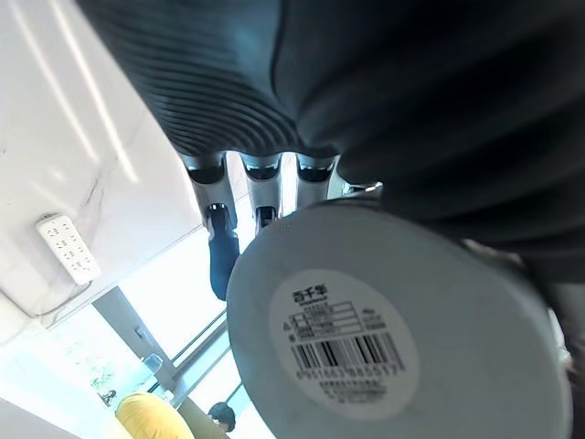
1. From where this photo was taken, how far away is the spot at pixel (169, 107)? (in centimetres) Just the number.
7.6
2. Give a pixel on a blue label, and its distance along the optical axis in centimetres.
Blue label not found.
